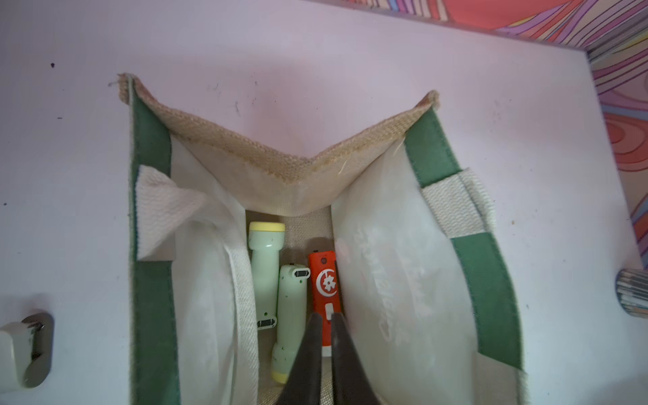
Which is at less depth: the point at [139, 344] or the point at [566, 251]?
the point at [139, 344]
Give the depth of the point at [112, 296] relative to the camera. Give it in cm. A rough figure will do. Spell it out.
twenty-seven centimetres
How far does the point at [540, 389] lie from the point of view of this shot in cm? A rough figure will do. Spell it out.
thirty-seven centimetres
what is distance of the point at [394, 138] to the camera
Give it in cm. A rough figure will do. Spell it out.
seventeen centimetres
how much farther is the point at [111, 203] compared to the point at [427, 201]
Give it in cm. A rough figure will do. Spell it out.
twelve centimetres
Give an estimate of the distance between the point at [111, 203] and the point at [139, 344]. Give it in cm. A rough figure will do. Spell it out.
twenty-eight centimetres
